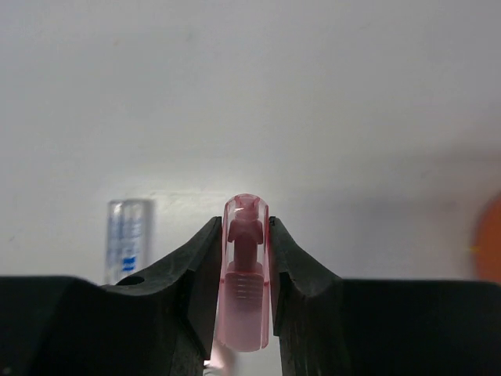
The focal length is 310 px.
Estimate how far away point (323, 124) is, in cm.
30.6
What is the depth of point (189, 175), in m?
0.32
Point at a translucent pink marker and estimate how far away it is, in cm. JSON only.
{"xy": [244, 285], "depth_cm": 14.8}
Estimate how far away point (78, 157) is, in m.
0.33
